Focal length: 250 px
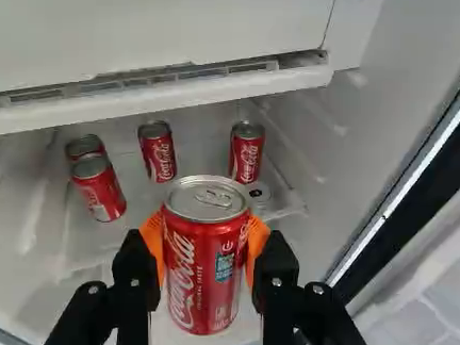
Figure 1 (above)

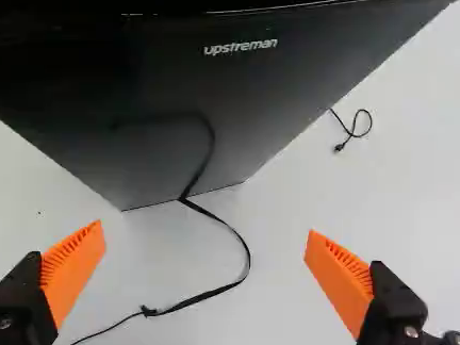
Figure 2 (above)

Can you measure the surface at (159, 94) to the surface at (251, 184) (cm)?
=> Close to 77.4cm.
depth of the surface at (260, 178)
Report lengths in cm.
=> 104.2cm.
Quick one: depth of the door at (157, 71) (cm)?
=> It's roughly 24.4cm from the lens.
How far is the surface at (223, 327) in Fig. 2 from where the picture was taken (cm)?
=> It's 84.1cm away.
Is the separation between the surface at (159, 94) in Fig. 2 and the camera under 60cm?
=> yes
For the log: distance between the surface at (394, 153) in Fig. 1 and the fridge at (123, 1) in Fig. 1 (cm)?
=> roughly 27.2cm
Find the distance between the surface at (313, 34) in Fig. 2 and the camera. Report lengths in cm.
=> 26.4cm or so.
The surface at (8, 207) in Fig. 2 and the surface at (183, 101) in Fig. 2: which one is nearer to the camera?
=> Going with the surface at (183, 101) in Fig. 2.
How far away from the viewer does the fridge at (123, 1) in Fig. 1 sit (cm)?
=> Its depth is about 16.7cm.
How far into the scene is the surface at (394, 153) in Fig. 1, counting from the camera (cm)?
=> Its depth is about 26.8cm.
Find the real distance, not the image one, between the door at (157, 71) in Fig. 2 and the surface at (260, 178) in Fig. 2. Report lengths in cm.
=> My estimate is 83.0cm.
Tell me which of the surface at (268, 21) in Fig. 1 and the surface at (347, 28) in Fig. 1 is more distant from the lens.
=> Probably the surface at (347, 28) in Fig. 1.
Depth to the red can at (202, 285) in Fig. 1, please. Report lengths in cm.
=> Somewhere near 16.3cm.
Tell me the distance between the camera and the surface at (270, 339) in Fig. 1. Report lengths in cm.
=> Roughly 10.0cm from the viewpoint.
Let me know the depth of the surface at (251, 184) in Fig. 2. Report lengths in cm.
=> Looks like 102.4cm.
